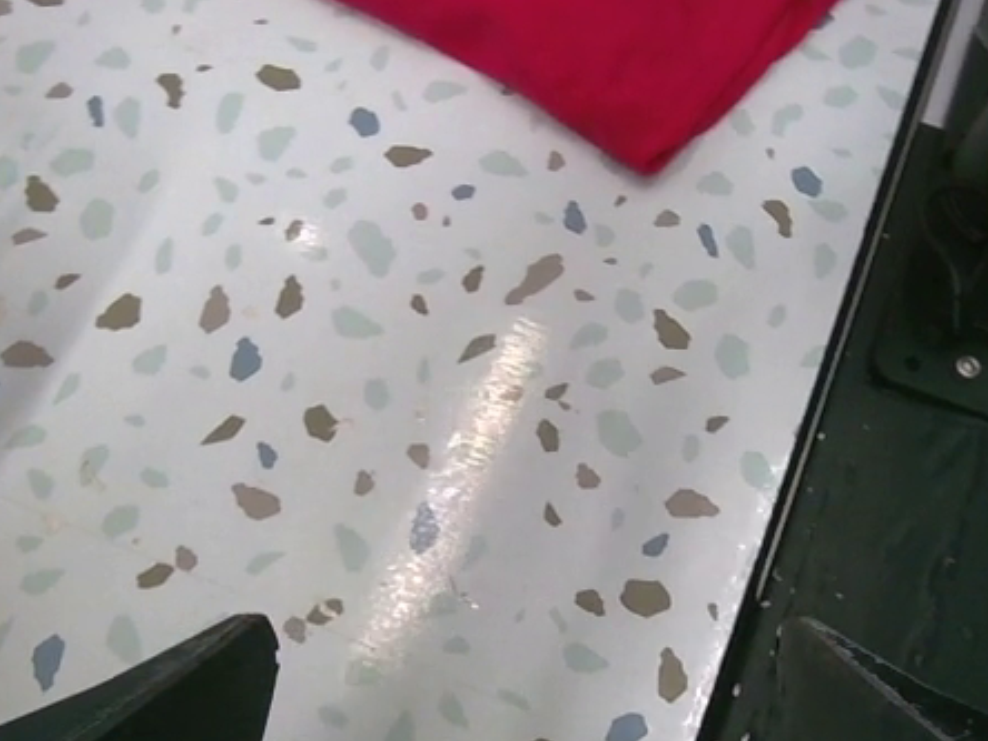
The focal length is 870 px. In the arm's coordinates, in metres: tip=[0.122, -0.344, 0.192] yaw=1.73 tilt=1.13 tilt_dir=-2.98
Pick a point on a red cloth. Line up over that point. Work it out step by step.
Red cloth: pixel (635, 47)
Spot straight below the gripper: (547, 701)
Offset right in the picture: about 0.036 m
Offset up in the picture: about 0.272 m
Picture right, in the arm's axes = (cos(yaw), sin(yaw)) = (cos(1.73), sin(1.73)) = (-0.159, 0.987)
Picture up, in the arm's axes = (-sin(yaw), cos(yaw)) = (-0.987, -0.159)
Move = offset right * picture right + offset up * picture up = 0.036 * (-0.159, 0.987) + 0.272 * (-0.987, -0.159) = (-0.274, -0.008) m
New position = tip + move = (0.122, -0.344) + (-0.274, -0.008) = (-0.152, -0.352) m
Distance to move = sqrt((-0.274)^2 + (-0.008)^2) = 0.274 m
Already lined up (within 0.02 m)? 0.274 >= 0.02, so no
